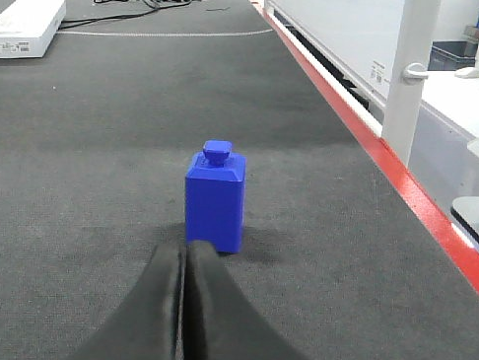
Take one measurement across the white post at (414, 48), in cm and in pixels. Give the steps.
True span ≈ 3.7 cm
Edges: (397, 45), (429, 51)
Span in the image = √((429 − 397)² + (51 − 45)²) = 33 px
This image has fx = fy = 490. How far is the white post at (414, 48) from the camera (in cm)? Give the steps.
Distance from the camera = focal length × true span ÷ span in the image = 490 × 3.7 ÷ 33 = 54.9 cm
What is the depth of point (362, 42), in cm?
76.7
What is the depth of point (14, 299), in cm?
36.3
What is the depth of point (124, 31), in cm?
132.8
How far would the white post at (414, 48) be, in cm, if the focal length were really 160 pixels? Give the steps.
Distance from the camera = focal length × true span ÷ span in the image = 160 × 3.7 ÷ 33 = 17.9 cm
